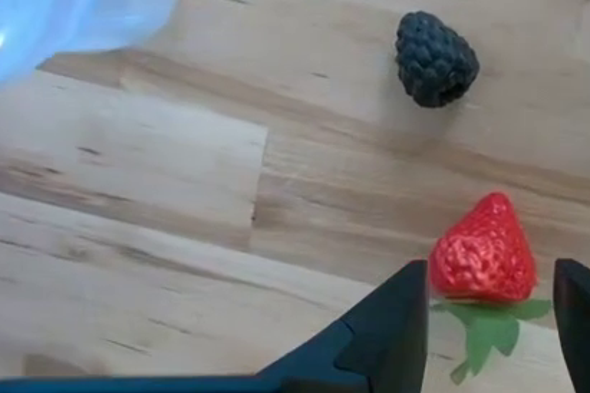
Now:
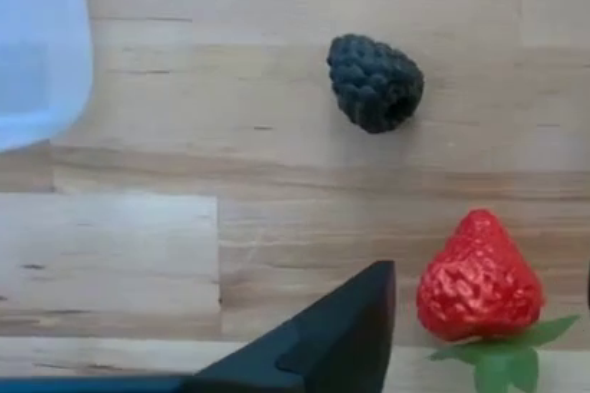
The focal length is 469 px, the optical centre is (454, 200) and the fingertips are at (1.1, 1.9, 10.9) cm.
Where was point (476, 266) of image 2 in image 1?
[488, 244]
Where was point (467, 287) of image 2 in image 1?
[477, 260]
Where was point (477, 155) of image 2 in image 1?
[506, 144]
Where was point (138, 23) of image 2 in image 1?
out of view
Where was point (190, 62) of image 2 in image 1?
out of view
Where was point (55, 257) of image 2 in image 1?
[112, 147]
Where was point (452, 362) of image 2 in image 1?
[449, 316]
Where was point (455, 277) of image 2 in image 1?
[469, 249]
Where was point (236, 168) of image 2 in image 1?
[290, 106]
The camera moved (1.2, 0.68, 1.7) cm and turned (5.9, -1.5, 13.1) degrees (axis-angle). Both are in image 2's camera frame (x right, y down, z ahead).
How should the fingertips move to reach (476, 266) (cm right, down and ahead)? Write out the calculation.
Same point in image 1: (488, 244)
Lens distortion: small
Corrected for the turn = (488, 244) rotated by (-5.9, 1.5, -13.1) degrees = (516, 283)
Parallax in x = 516 - 476 = 40 px
Pixels from centre = 516 - 454 = 62 px
Depth = (focal length * move right - pixels from centre * move ahead) / parallax = (469 * 1.2 - 62 * 1.7) / 40 = (562.8 - 105.4) / 40 = 457.4 / 40 = 11.4 cm
Right of the camera = (x - centre x) * depth / focal length = (476 - 454) * 11.4 / 469 = 0.5 cm
Down from the camera = (y - centre y) * depth / focal length = (266 - 200) * 11.4 / 469 = 1.6 cm
From the fingertips = (right, down, depth) - fingertips = (0.5, 1.6, 11.4) - (1.1, 1.9, 10.9) = (-0.6, -0.3, 0.5) cm
Between the fingers? maybe
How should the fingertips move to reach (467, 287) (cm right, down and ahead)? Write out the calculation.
Same point in image 1: (477, 260)
Lens distortion: small
Corrected for the turn = (477, 260) rotated by (-5.9, 1.5, -13.1) degrees = (509, 301)
Parallax in x = 509 - 467 = 42 px
Pixels from centre = 509 - 454 = 55 px
Depth = (focal length * move right - pixels from centre * move ahead) / parallax = (469 * 1.2 - 55 * 1.7) / 42 = (562.8 - 93.5) / 42 = 469.3 / 42 = 11.2 cm
Right of the camera = (x - centre x) * depth / focal length = (467 - 454) * 11.2 / 469 = 0.3 cm
Down from the camera = (y - centre y) * depth / focal length = (287 - 200) * 11.2 / 469 = 2.1 cm
From the fingertips = (right, down, depth) - fingertips = (0.3, 2.1, 11.2) - (1.1, 1.9, 10.9) = (-0.8, 0.2, 0.3) cm
Between the fingers? yes
